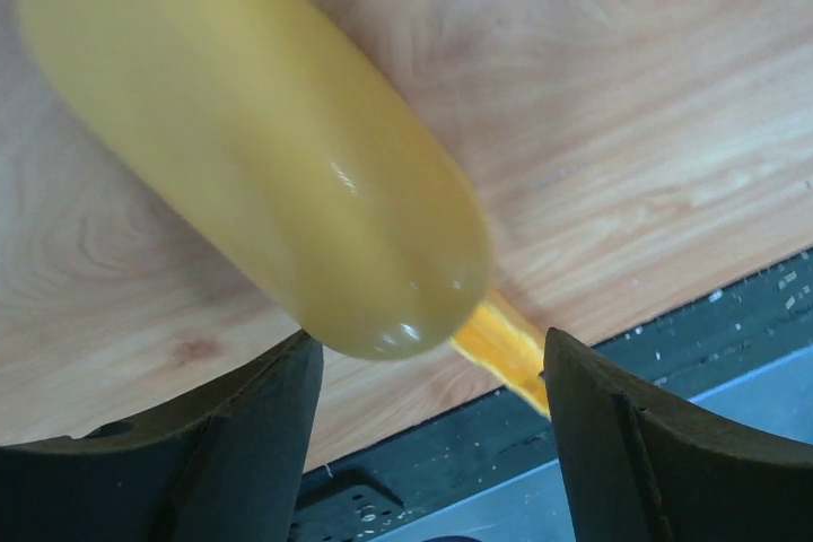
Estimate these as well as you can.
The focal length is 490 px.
What's the sideways correction so the jaws line up with the yellow scoop seen at (226, 90)?
=> left 3.8 cm
Give the depth of the yellow scoop seen at (226, 90) relative to the camera.
=> 9.0 cm
